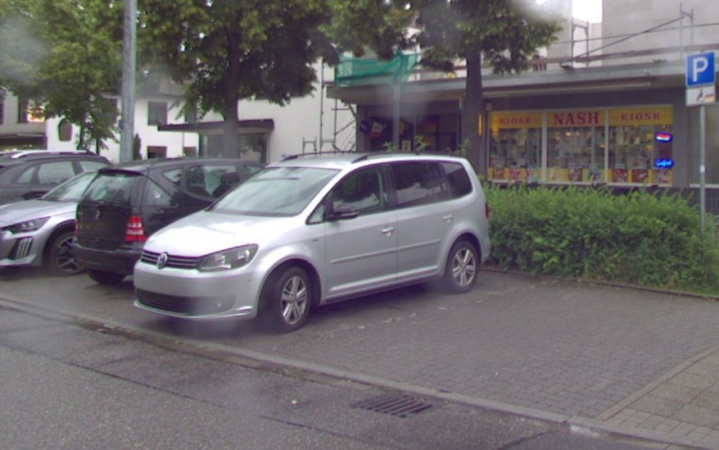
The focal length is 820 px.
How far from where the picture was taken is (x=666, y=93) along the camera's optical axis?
20.5 m

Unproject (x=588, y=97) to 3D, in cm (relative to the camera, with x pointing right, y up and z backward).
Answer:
(638, 342, -2209)

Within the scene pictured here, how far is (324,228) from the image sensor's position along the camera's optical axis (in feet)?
26.4

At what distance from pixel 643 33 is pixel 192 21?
1153 cm

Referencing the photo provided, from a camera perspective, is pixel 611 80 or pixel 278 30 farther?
pixel 278 30

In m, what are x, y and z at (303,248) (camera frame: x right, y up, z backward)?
(-0.51, -0.21, -7.80)

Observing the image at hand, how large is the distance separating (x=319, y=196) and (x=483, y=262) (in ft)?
8.90

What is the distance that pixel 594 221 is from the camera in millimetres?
10282

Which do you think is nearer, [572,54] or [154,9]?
[154,9]

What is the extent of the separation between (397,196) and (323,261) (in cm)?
120

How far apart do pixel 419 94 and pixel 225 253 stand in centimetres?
1819

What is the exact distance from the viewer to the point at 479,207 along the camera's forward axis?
32.2 ft

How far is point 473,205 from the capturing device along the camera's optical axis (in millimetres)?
9760

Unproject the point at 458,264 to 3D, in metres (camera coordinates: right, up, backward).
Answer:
(1.16, -0.44, -9.59)

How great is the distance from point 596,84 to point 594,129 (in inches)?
73.1

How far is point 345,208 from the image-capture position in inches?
380

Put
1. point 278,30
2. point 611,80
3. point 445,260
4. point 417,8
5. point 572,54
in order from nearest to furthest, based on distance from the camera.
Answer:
1. point 445,260
2. point 417,8
3. point 611,80
4. point 572,54
5. point 278,30

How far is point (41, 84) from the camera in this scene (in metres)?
29.6

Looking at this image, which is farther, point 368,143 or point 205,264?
point 368,143

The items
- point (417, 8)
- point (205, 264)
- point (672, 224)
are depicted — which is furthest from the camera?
point (417, 8)

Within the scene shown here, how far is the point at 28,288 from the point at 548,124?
16.0m

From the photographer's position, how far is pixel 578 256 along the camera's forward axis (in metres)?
10.4

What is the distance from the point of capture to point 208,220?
27.2 feet
